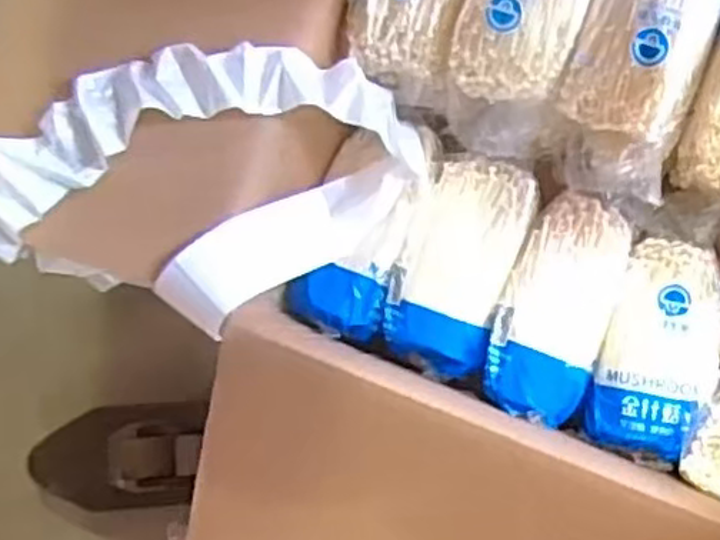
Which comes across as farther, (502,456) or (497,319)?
(497,319)

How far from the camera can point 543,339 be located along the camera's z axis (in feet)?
2.005

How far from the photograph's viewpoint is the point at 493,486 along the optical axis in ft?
1.801

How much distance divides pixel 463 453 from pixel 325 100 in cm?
24.0

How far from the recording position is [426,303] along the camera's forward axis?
64.2 centimetres

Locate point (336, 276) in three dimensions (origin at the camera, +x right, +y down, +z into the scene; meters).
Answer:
(-0.014, 0.005, 0.658)

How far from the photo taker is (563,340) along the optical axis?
0.609 meters

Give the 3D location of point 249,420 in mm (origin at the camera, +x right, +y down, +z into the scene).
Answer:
(-70, 101, 619)

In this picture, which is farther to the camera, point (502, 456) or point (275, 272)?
point (275, 272)

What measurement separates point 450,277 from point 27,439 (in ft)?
3.836

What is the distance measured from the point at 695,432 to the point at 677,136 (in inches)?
8.25

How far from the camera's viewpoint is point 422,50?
0.605 m

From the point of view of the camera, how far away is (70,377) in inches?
62.32

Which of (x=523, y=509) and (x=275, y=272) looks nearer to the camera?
(x=523, y=509)

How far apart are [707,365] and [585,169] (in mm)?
163

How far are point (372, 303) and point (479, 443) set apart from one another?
0.156m

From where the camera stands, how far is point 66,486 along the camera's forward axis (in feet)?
4.603

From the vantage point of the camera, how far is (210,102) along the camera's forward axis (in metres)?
0.583

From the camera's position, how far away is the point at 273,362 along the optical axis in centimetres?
59.4

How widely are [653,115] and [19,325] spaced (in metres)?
1.230

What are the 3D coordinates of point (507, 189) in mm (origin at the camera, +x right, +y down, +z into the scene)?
(108, -59, 637)
